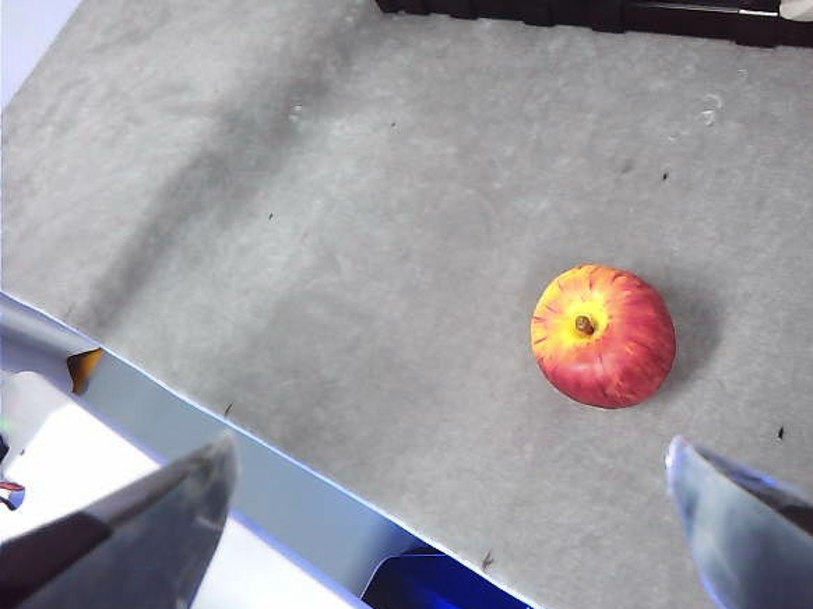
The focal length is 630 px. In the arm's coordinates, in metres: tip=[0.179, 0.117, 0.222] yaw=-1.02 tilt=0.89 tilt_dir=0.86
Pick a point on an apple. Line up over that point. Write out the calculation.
Apple: at (604, 341)
Spot straight below the gripper: (603, 571)
Offset right in the image: about 0.019 m
Offset up in the image: about 0.095 m
Image right, in the arm's axes = (cos(yaw), sin(yaw)) = (cos(-1.02), sin(-1.02)) = (0.523, -0.852)
Image up, in the arm's axes = (-sin(yaw), cos(yaw)) = (0.852, 0.523)
Move = offset right * image right + offset up * image up = 0.019 * (0.523, -0.852) + 0.095 * (0.852, 0.523) = (0.091, 0.033) m
Target = tip + move = (0.179, 0.117) + (0.091, 0.033) = (0.270, 0.150) m
Distance to move = sqrt(0.091^2 + 0.033^2) = 0.097 m
Lined up already (within 0.02 m)? 0.097 >= 0.02, so no
